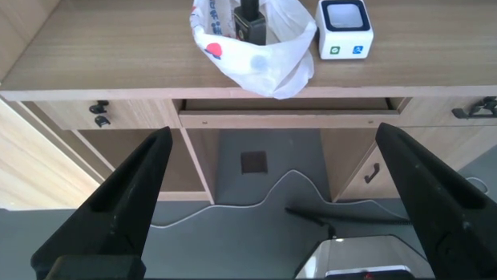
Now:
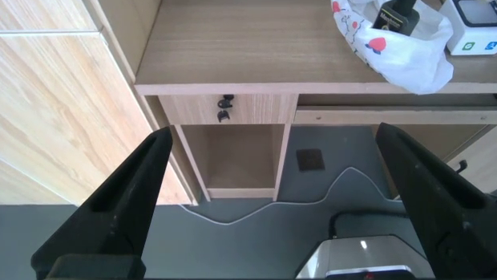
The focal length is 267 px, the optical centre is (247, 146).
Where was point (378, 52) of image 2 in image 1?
[218, 57]
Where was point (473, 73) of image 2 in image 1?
[339, 77]
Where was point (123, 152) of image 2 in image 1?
[26, 157]
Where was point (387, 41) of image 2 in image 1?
[222, 46]
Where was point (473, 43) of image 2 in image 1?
[338, 47]
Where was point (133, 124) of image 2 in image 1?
[20, 130]
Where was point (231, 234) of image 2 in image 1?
[165, 237]
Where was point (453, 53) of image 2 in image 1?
[322, 57]
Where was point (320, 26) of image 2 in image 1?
hidden
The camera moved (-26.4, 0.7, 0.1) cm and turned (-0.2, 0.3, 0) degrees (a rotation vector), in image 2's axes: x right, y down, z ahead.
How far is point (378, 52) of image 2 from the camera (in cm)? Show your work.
Match in image 1: (218, 57)
Lens distortion: small
With the camera's turn undone = (218, 57) rotated by (0.2, -0.3, 0) degrees = (217, 56)
Parallax in x = 217 - 378 = -161 px
Pixels from centre = 217 - 247 = -30 px
Depth = (focal length × move right - pixels from centre × move ahead) / parallax = (267 × (-26.4) - (-30) × 0.1) / (-161) = (-7048.8 - (-3)) / (-161) = -7045.8 / (-161) = 43.8 cm
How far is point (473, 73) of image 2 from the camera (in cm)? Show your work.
Match in image 1: (339, 77)
Lens distortion: small
With the camera's turn undone = (339, 77) rotated by (0.2, -0.3, 0) degrees = (338, 76)
Parallax in x = 338 - 473 = -135 px
Pixels from centre = 338 - 247 = 91 px
Depth = (focal length × move right - pixels from centre × move ahead) / parallax = (267 × (-26.4) - 91 × 0.1) / (-135) = (-7048.8 - 9.1) / (-135) = -7057.9 / (-135) = 52.3 cm
